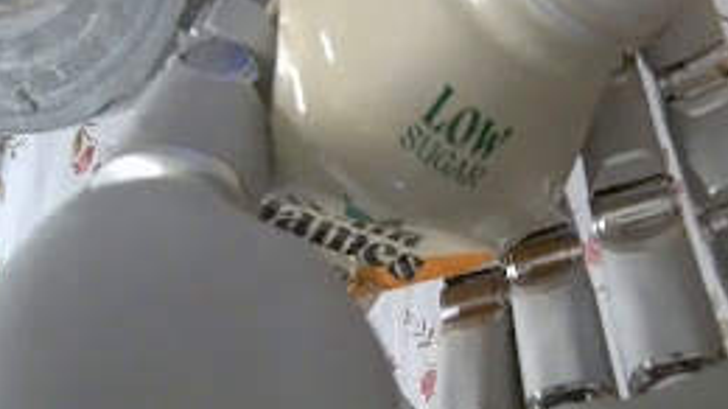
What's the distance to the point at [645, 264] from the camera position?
Roughly 10.5 cm.
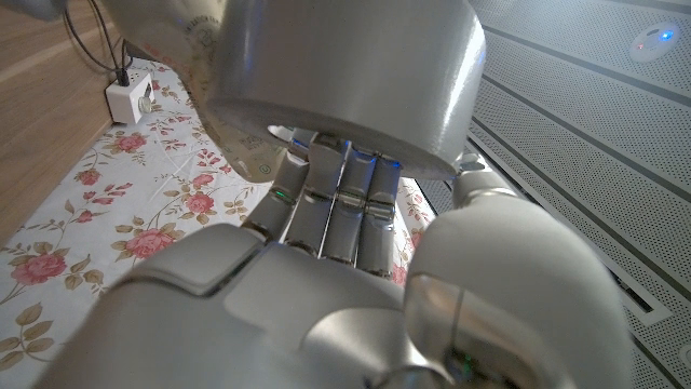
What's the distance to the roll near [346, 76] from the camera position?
Roughly 7.0 cm.
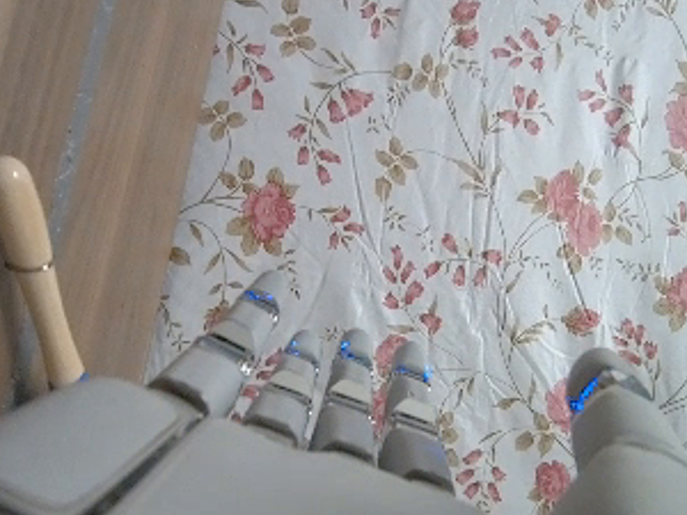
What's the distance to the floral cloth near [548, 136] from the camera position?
Roughly 64.6 cm.
